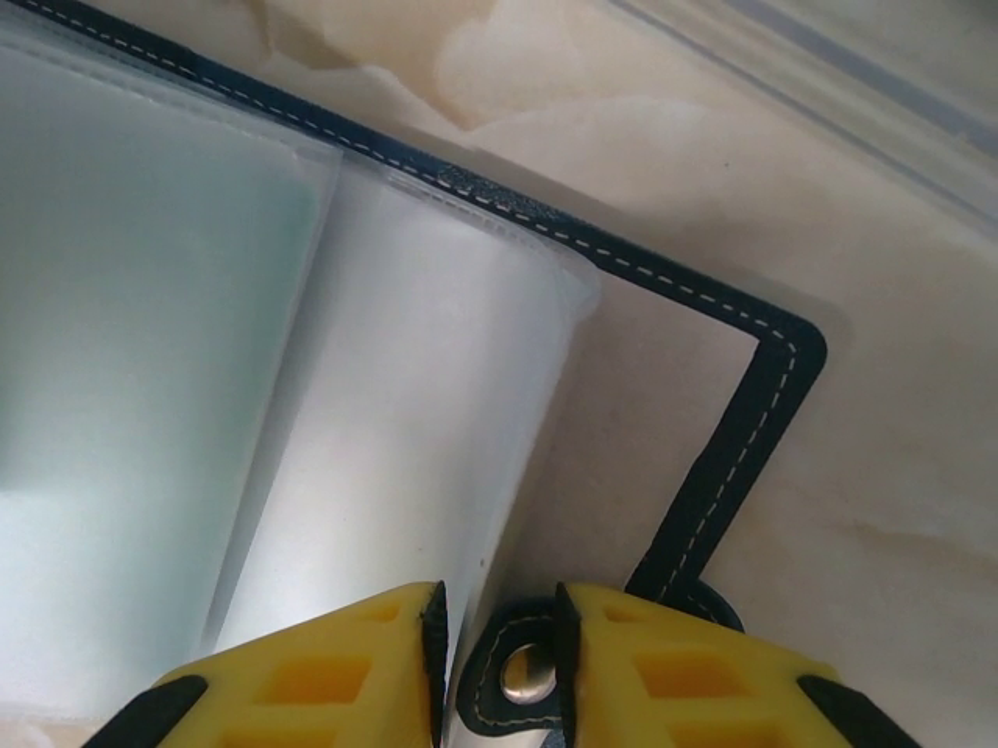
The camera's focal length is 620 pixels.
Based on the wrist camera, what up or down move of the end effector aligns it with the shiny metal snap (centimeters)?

Down 1.3cm

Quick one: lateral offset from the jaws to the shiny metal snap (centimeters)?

Right 0.4cm

